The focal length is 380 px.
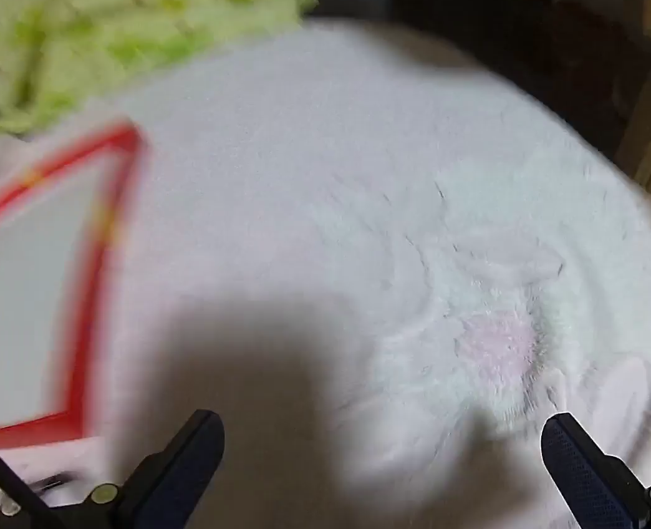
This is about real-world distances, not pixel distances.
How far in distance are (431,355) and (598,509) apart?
0.115 metres

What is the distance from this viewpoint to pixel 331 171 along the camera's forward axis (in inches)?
12.67

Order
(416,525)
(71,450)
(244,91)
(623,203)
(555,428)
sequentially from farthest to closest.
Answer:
(244,91) → (623,203) → (71,450) → (416,525) → (555,428)

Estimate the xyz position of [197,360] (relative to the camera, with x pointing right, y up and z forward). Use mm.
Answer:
(-72, -51, 199)

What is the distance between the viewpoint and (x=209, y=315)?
22.2 centimetres

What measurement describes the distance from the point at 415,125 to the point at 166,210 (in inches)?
10.19

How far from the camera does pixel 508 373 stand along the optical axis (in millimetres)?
154

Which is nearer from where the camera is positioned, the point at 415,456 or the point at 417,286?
the point at 415,456

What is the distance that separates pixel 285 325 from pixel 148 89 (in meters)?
0.602

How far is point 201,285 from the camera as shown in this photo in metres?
0.245

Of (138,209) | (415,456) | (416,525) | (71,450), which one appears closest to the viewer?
(416,525)

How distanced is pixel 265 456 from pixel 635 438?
0.166 metres

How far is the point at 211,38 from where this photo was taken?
618 millimetres

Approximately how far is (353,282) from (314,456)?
4.01 inches

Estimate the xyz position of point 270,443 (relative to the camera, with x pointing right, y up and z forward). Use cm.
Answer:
(-2.6, -7.8, 15.5)

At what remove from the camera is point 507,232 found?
0.225m

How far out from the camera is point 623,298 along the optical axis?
0.169 m

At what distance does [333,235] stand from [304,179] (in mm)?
87

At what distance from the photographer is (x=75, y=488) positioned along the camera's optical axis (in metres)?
0.144

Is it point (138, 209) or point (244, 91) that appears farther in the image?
point (244, 91)

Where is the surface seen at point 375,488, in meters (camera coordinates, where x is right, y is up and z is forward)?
(0.017, -0.087, 0.131)

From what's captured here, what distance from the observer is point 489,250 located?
216 mm

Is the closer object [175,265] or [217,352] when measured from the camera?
[217,352]
